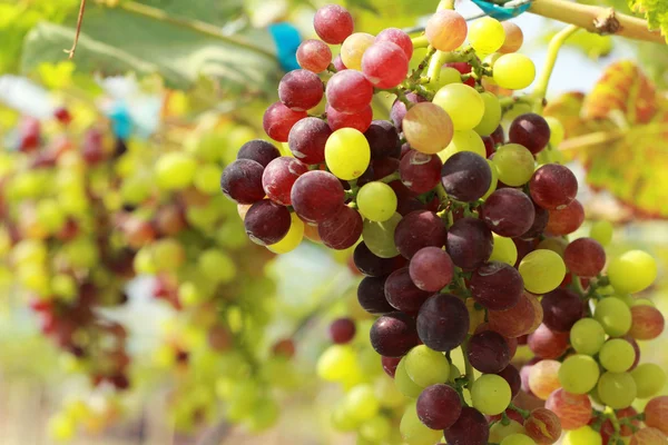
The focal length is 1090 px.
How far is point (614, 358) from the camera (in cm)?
42.2
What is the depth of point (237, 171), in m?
0.39
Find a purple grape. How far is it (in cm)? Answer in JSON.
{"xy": [443, 322], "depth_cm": 37.0}
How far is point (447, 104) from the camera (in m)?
0.38
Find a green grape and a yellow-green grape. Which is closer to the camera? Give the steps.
Green grape: pixel (347, 154), depth ≈ 37.4 cm
Yellow-green grape: pixel (632, 272), depth ≈ 44.0 cm
Comparison: 37.4 < 44.0
Closer: green grape
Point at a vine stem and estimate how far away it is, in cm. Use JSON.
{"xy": [550, 65], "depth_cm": 46.7}
